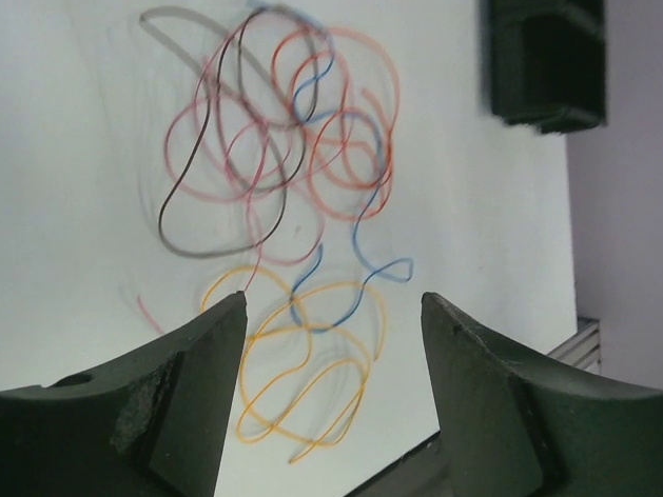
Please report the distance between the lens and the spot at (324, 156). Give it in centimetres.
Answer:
Around 35.5 centimetres.
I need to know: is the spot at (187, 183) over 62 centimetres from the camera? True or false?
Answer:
False.
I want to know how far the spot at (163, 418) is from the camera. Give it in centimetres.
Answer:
That's 8.0 centimetres.
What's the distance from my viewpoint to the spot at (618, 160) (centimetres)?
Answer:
Roughly 65.5 centimetres from the viewpoint.
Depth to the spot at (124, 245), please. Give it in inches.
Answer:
The camera is 10.2 inches from the spot at (124, 245).
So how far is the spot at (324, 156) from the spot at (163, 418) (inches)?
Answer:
My estimate is 11.7 inches.
